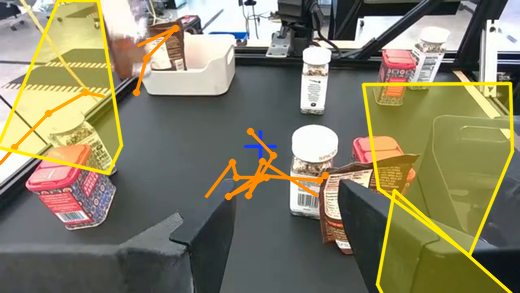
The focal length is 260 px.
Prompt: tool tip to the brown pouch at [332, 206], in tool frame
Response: The hand-frame displacement from the fingertips to the brown pouch at [332, 206] is 5.7cm to the right, 8.3cm down and 12.3cm forward.

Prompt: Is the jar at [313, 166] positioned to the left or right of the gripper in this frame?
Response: With the gripper as reference, the jar at [313, 166] sits to the right.

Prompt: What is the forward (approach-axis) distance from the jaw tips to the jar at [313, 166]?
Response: Counting only the direction the gripper points, the jar at [313, 166] is ahead of the jaw tips by 14.0cm.

